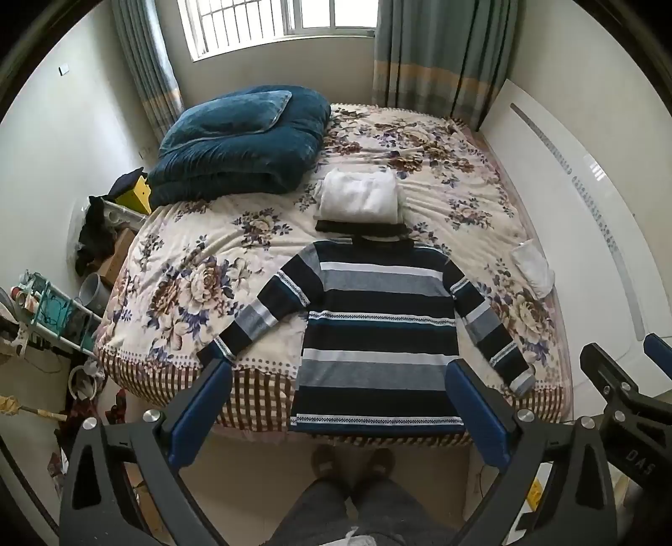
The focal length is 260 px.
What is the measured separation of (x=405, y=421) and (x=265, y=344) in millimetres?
424

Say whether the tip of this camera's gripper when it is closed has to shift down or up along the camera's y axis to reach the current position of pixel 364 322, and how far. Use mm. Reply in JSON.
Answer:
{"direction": "down", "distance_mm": 71}

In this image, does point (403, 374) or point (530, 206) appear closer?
point (403, 374)

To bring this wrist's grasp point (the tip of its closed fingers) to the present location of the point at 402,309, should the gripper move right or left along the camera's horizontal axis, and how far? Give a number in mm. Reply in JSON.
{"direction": "right", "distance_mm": 184}

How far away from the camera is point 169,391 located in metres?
0.603

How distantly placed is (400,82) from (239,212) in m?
1.323

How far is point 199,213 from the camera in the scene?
932mm

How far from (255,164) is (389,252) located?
0.573 metres

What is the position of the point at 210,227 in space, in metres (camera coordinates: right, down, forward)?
(-0.490, -0.217, 0.884)

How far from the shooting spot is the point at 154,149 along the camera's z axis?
1600 mm

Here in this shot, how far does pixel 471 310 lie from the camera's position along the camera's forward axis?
27.77 inches

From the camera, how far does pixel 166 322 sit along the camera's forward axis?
2.302 feet

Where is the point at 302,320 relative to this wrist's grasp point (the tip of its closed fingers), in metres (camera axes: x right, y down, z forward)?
(-0.099, 0.068, 0.581)

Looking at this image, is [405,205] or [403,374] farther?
[405,205]

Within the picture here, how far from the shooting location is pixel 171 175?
0.892 meters

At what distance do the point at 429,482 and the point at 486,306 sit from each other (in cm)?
82.2

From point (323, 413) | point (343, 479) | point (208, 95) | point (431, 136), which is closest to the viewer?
point (323, 413)

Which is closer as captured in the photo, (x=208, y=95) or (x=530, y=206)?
(x=530, y=206)

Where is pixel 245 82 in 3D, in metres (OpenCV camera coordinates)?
(-0.675, -1.459, 1.352)

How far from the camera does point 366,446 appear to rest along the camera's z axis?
0.582 metres

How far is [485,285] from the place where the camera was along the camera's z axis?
765 mm

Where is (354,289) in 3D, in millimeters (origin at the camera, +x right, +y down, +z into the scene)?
(48, 16, 761)

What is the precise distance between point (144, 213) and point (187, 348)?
55.69 inches

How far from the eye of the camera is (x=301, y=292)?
731 millimetres

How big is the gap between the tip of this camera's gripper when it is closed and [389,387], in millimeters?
543

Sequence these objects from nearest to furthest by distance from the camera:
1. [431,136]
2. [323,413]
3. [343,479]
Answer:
1. [323,413]
2. [343,479]
3. [431,136]

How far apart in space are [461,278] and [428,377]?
34.0 cm
